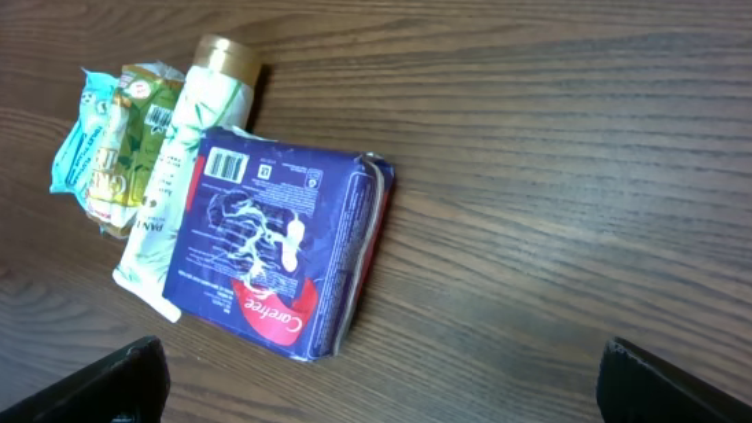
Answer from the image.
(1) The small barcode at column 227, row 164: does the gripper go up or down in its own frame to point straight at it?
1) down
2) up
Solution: 1) down
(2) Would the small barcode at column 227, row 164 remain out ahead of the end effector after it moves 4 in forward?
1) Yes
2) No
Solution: 1) Yes
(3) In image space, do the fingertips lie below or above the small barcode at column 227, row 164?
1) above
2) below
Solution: 2) below
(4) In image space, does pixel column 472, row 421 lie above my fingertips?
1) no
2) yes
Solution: 1) no
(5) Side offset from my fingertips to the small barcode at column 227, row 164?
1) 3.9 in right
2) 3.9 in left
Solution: 2) 3.9 in left
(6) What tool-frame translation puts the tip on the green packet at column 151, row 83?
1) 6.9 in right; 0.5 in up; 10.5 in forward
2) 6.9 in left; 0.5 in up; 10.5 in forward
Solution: 2) 6.9 in left; 0.5 in up; 10.5 in forward
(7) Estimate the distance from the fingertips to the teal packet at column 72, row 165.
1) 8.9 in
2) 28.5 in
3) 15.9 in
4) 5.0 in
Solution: 3) 15.9 in
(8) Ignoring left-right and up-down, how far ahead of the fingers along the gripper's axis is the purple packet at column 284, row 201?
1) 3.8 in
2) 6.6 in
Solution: 2) 6.6 in
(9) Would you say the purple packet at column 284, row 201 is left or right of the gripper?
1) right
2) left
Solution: 2) left
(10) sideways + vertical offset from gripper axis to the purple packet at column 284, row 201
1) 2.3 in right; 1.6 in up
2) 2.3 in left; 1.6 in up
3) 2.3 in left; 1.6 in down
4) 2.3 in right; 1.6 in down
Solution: 3) 2.3 in left; 1.6 in down
